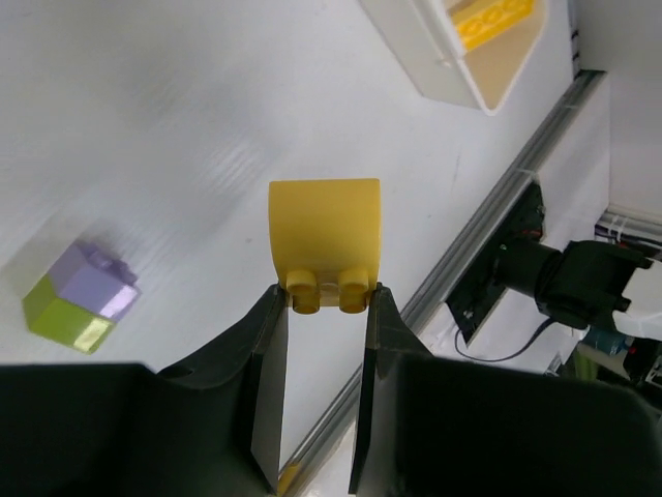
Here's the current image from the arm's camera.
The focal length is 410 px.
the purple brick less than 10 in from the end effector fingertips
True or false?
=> True
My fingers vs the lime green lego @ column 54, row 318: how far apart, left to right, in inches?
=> 4.7 in to the left
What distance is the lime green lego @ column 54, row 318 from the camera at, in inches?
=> 7.2 in
